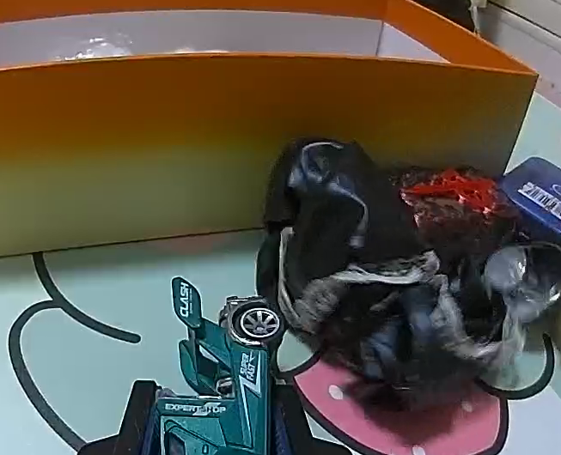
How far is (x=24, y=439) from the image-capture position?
111 millimetres

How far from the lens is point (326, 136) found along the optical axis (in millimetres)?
174

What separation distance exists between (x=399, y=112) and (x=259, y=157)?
5.2cm

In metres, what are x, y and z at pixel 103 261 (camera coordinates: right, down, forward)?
(-0.058, 0.011, 0.166)

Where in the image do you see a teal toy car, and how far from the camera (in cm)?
[222, 448], 9.6 cm

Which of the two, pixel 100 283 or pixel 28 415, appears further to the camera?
pixel 100 283

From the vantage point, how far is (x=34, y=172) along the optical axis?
14.3cm

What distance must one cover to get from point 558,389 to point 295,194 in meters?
0.107

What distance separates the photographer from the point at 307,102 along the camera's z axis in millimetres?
163

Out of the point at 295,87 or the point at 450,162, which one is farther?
the point at 450,162

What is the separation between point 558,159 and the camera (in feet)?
0.977

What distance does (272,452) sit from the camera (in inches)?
3.90

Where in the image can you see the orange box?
[196, 121]

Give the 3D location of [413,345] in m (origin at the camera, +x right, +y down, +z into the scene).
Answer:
(0.034, 0.029, 0.126)

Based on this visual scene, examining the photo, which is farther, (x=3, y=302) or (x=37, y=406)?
(x=3, y=302)

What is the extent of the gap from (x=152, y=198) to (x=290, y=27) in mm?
157

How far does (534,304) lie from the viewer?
0.450 ft

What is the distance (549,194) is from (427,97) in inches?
3.04

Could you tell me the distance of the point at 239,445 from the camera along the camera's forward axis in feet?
0.318
